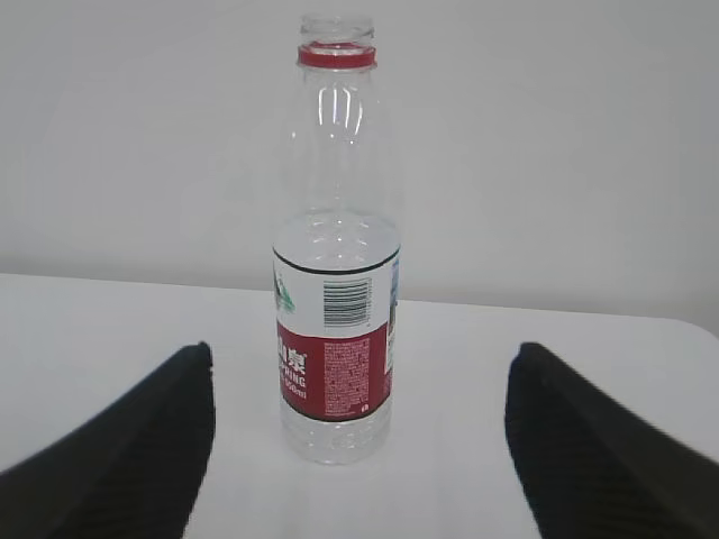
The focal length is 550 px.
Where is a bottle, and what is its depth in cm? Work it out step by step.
Position in the image: (338, 199)
Endpoints: (274, 238), (399, 242)
Size in pixels = sqrt((399 - 274)^2 + (242 - 238)^2) = 125 px
Actual size ≈ 5.8 cm
Depth = focal length * actual size / size in pixels = 550 * 5.8 / 125 = 25.5 cm
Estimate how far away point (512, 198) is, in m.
0.43
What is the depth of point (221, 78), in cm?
40.2
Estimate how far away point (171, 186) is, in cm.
45.0
